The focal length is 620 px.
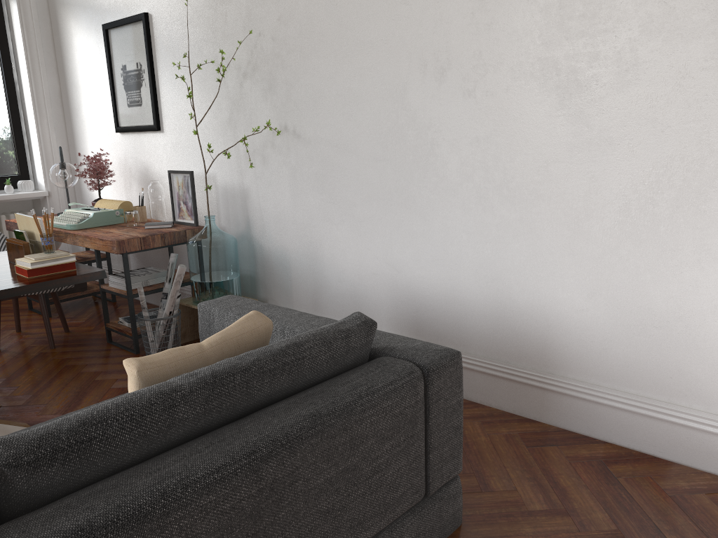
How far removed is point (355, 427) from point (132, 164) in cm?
399

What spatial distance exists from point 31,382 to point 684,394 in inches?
132

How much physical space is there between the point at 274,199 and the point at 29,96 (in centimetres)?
299

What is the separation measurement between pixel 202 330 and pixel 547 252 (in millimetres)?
1539

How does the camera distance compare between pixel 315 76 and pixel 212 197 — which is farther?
pixel 212 197

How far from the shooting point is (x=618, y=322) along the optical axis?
2.58m

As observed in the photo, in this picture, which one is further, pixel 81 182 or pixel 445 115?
pixel 81 182

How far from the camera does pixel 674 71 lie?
2257 millimetres

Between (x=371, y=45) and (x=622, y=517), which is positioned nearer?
(x=622, y=517)

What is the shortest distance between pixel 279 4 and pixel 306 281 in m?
1.61

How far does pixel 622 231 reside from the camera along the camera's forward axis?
2.49 metres

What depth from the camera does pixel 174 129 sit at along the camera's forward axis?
176 inches

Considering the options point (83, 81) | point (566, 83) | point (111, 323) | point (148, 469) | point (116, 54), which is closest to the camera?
point (148, 469)

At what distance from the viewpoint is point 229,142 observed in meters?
4.07

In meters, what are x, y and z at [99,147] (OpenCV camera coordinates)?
(-2.20, -1.15, 5.28)

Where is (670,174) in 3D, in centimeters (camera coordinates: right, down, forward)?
(117, -41, 233)

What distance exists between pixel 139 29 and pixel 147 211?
135 cm

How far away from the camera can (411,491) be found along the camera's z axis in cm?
191

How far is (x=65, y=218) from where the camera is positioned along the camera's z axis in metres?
4.37

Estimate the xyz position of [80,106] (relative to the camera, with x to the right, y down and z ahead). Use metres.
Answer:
(-2.40, -1.52, 5.35)

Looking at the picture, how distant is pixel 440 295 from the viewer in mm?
3169

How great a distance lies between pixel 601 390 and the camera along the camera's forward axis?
268 cm

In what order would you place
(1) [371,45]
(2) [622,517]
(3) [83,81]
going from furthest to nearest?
(3) [83,81] → (1) [371,45] → (2) [622,517]
